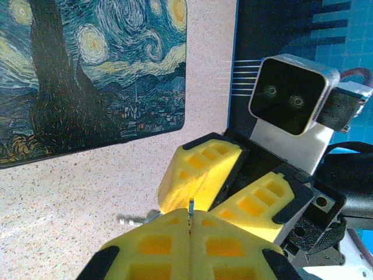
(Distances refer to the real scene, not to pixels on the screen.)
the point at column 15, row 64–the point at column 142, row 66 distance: 12 cm.
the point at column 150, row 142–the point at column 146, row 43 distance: 20 cm.
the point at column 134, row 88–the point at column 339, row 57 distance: 63 cm.
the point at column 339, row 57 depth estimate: 62 cm.
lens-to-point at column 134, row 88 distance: 24 cm.
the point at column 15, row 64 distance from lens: 14 cm.
